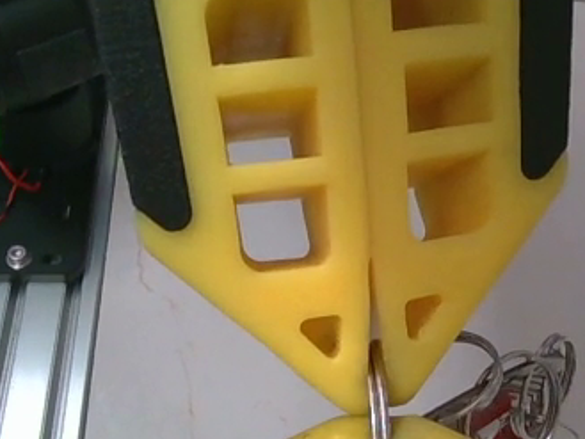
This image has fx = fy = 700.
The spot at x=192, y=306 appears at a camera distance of 42.6 cm.
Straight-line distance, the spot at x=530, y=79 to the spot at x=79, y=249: 38.6 cm.
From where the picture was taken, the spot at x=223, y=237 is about 7.9 cm away.
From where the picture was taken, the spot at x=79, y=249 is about 43.1 cm away.
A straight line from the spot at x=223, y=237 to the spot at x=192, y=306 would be 35.4 cm long.
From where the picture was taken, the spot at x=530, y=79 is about 7.7 cm away.
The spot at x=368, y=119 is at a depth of 7.7 cm.
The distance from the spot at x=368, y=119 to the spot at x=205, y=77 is 1.8 cm.
